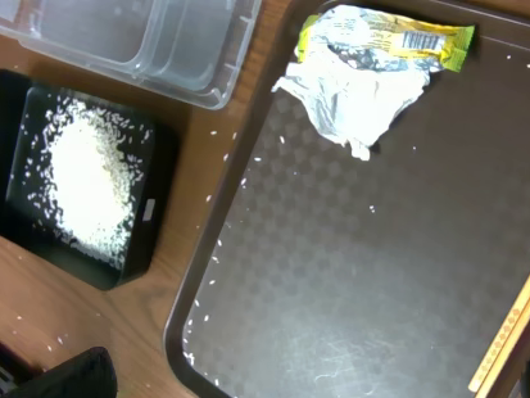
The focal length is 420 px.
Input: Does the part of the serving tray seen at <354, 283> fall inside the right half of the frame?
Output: Yes
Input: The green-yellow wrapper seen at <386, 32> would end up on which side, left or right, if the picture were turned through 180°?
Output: Left
